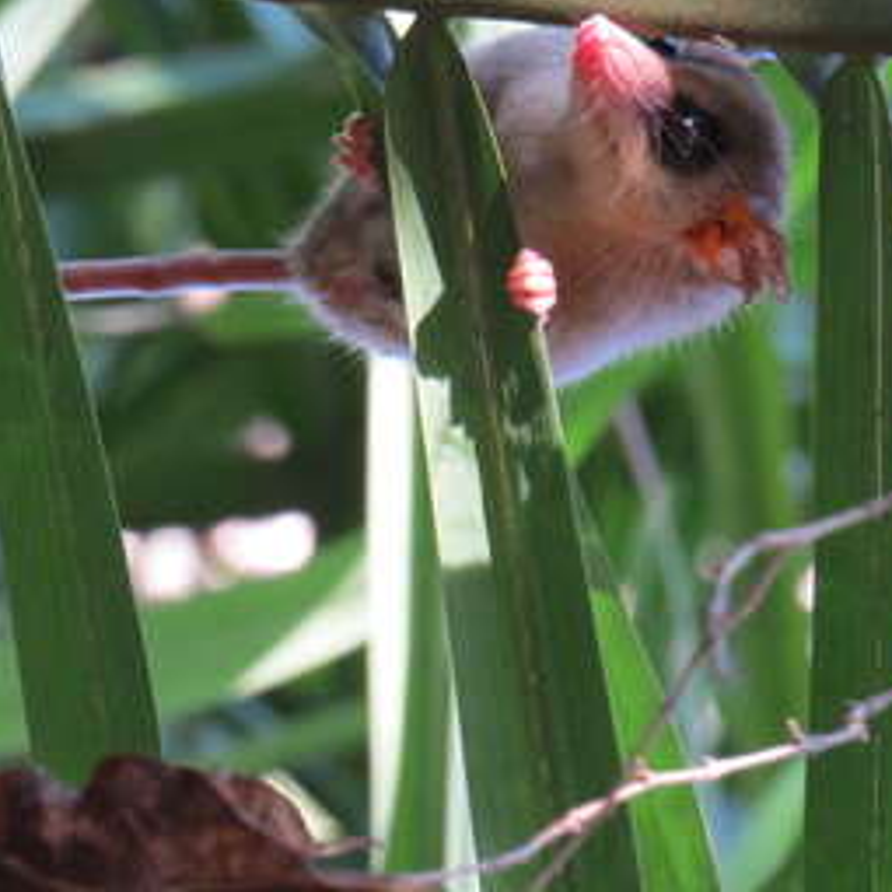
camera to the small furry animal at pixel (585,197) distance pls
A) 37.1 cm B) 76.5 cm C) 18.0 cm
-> B
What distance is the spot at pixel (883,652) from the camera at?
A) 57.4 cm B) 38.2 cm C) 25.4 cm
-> A
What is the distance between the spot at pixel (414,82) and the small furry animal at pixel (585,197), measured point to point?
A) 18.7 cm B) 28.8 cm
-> A
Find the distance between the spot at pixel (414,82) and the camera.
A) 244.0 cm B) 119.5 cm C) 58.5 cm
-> C
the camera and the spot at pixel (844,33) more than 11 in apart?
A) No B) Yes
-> B
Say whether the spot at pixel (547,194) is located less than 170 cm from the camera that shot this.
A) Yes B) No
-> A
